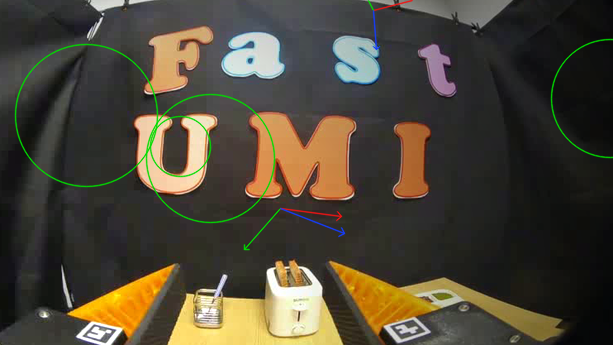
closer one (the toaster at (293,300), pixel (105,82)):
the toaster at (293,300)
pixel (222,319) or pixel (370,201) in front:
pixel (222,319)
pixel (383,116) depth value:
0.938 meters
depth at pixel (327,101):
0.902 meters
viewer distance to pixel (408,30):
1.059 meters
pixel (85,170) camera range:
0.704 meters
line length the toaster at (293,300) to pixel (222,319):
0.205 meters
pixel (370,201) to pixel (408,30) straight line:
0.928 meters
